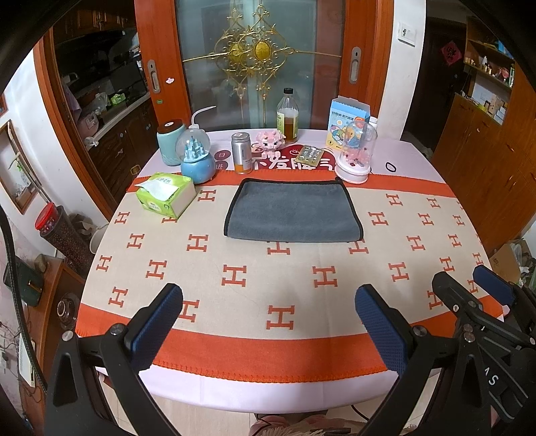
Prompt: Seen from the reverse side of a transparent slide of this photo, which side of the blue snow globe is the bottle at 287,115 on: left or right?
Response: left

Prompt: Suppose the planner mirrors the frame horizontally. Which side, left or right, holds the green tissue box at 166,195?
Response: right

